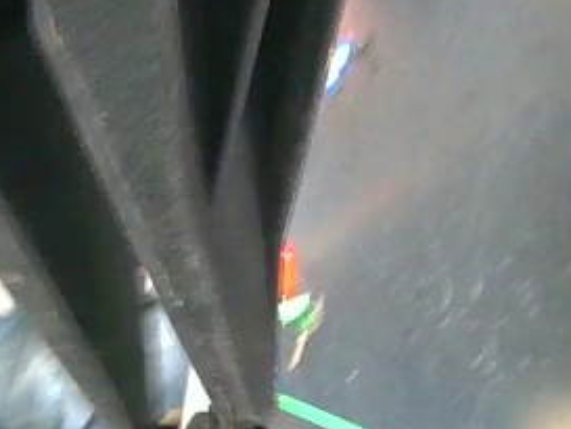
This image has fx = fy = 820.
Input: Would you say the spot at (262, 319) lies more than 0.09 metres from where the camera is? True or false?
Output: true
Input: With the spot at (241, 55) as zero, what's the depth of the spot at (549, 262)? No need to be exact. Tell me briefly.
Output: The gap is 0.41 metres.
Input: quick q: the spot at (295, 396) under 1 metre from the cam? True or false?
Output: true
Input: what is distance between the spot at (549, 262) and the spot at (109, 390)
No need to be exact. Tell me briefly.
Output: They're about 0.44 metres apart.
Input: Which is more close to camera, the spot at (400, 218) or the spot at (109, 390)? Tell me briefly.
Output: Looks like the spot at (109, 390).
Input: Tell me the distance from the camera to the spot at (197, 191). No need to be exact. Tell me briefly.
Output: 0.10 metres, roughly.
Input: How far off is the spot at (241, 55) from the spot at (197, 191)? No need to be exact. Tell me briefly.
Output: Around 0.02 metres.
